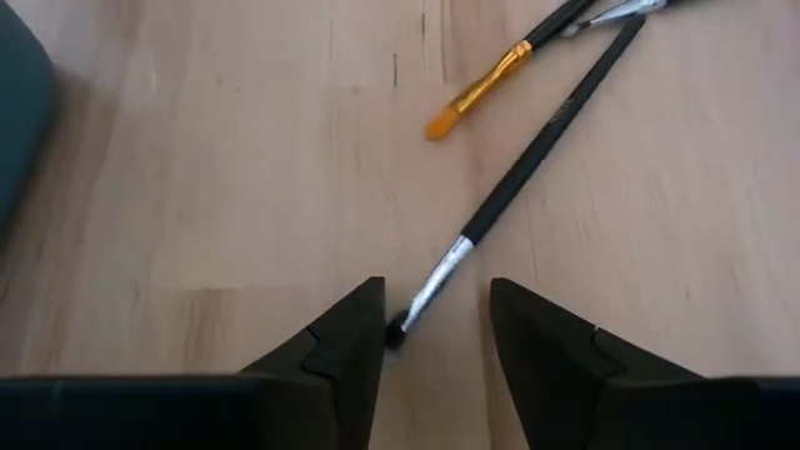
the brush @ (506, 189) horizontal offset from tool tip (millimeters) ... right: 20
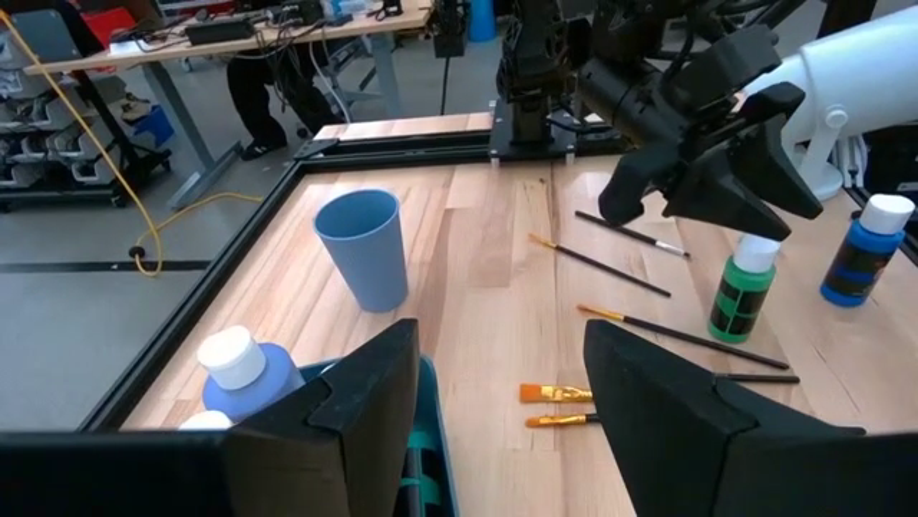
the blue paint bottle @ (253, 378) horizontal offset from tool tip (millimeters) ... left: 120
